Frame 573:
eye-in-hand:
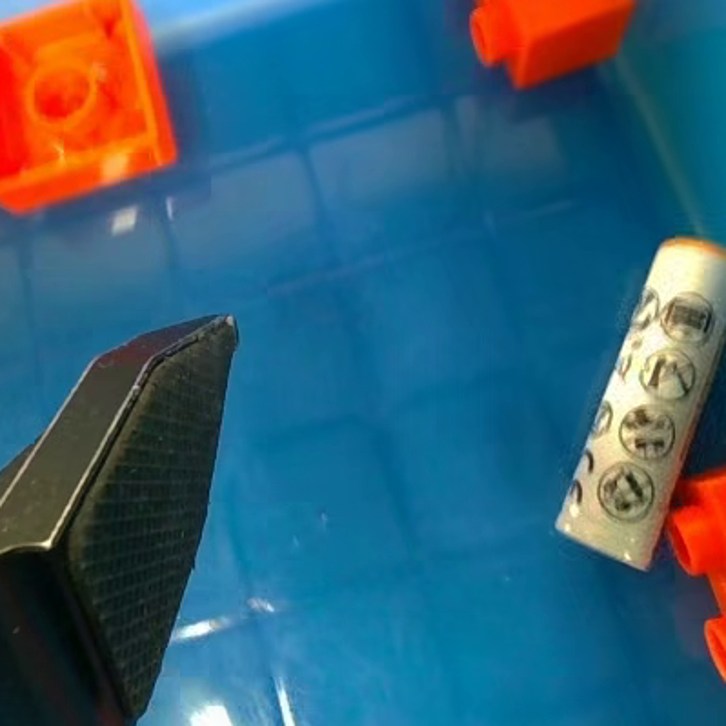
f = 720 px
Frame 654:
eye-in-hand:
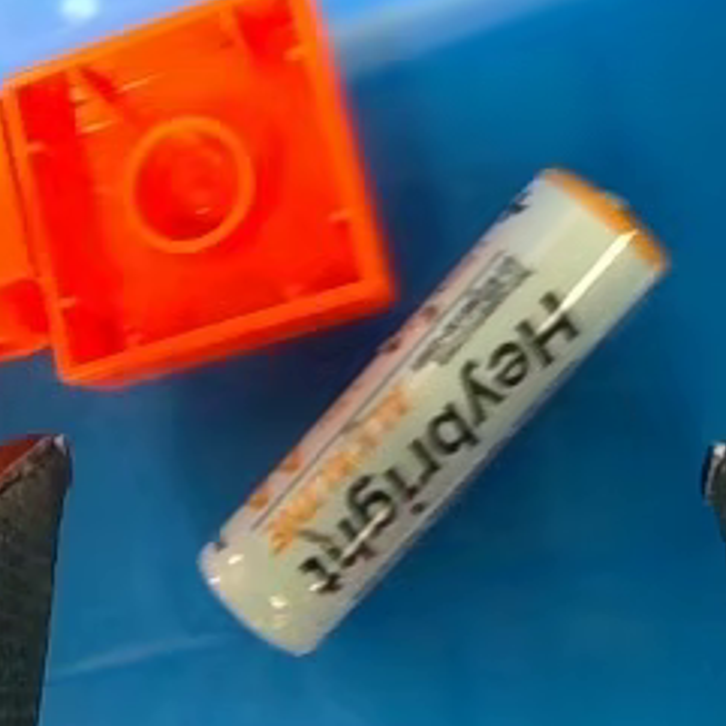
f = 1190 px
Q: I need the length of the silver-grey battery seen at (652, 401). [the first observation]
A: 0.053 m
